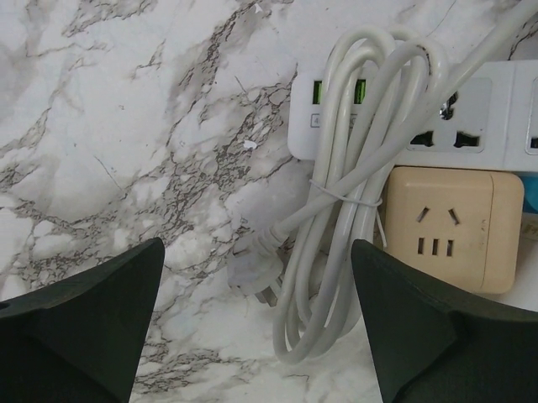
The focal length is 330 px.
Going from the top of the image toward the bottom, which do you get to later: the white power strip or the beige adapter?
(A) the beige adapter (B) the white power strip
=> A
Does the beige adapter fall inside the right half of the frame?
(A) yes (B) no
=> A
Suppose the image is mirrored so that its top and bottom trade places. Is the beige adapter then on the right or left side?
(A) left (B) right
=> B
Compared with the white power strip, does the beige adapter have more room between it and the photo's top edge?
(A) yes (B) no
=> A
